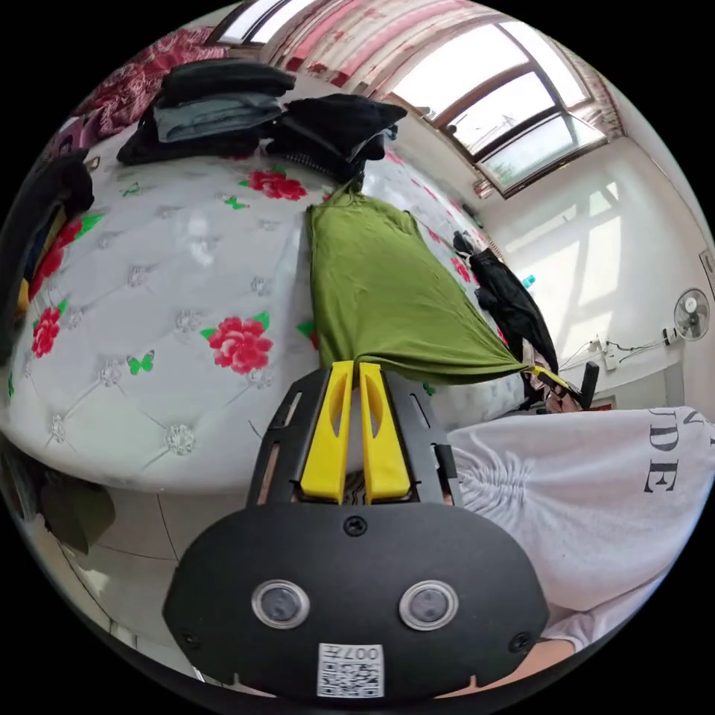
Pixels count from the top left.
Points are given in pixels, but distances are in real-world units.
Going straight from point (319, 484) to point (511, 317) covers 116.9 cm.
Comparing point (511, 317) and point (285, 216), the more distant object is point (511, 317).
Relative to the camera, point (319, 484) sits at a depth of 6.2 cm.
Point (420, 214) has a depth from the camera of 78.0 cm.
Going straight from point (299, 232) to point (243, 238) covers 11.4 cm.
Along the optical axis, point (299, 232) is offset behind point (243, 238) by 6.9 cm.
Seen from the camera, point (206, 349) lies at a depth of 21.9 cm.
